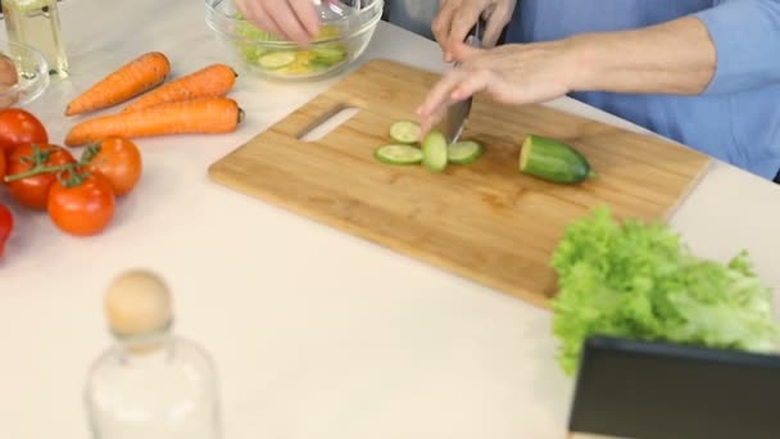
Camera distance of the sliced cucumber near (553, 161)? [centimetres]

141.0 centimetres.

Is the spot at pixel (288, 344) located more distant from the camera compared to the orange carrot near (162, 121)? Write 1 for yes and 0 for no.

0

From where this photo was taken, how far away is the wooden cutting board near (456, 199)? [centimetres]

140.2 centimetres from the camera.

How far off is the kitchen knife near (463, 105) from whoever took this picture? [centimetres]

Around 150.1 centimetres.

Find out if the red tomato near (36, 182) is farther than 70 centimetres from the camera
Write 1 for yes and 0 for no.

1

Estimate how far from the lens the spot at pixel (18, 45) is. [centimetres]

That's 157.8 centimetres.

